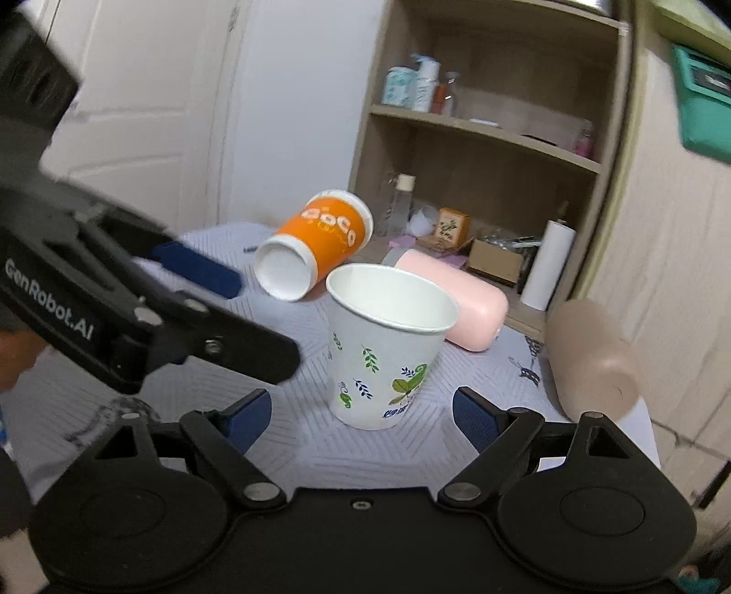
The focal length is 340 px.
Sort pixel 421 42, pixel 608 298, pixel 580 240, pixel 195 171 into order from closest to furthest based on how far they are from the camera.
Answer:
pixel 608 298
pixel 580 240
pixel 421 42
pixel 195 171

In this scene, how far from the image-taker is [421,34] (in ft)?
2.003

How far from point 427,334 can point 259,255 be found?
200mm

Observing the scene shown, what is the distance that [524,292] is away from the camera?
0.648m

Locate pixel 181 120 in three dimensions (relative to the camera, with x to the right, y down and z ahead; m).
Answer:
(-0.695, -0.746, 1.003)

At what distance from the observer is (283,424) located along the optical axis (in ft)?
0.617

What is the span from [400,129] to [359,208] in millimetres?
499

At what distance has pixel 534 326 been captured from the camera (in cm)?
57.5

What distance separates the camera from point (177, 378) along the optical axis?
0.199 meters

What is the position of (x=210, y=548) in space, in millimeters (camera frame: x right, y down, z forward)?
(-23, 36, 39)

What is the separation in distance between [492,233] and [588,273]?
0.392 meters

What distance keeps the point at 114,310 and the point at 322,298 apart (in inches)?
10.41

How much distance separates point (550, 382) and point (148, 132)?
4.412ft

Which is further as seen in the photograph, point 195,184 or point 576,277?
point 195,184

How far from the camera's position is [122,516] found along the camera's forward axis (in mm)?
40

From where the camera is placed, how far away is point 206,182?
1.256 m

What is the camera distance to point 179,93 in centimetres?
92.7

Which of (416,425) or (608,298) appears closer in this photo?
(416,425)

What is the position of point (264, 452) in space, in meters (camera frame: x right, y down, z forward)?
(-0.053, 0.074, 0.168)

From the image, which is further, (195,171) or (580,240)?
(195,171)

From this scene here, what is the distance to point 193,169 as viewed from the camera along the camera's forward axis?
1.170m

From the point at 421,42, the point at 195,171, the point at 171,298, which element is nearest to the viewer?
the point at 171,298

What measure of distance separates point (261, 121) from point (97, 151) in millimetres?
655
